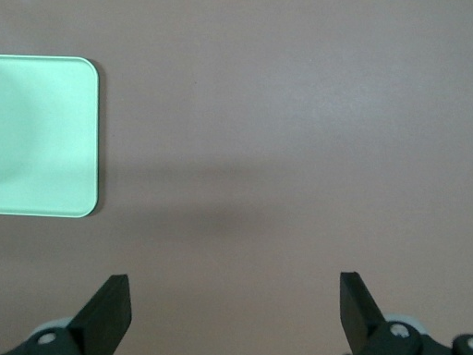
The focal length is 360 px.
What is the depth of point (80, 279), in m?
0.612
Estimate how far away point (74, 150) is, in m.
0.595
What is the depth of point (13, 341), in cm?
62.3
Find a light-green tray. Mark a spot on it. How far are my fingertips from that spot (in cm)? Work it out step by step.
Where the fingertips would meet: at (235, 278), depth ≈ 16.4 cm
Light-green tray: at (30, 107), depth ≈ 59.2 cm
Forward = object depth − fingertip depth = 59.2 − 16.4 = 42.8 cm
Right of the fingertips ≈ -37.2 cm
Down from the fingertips ≈ -12.8 cm
Total distance = √(forward² + right² + down²) = √(42.8² + (-37.2)² + (-12.8)²) = 58.1 cm
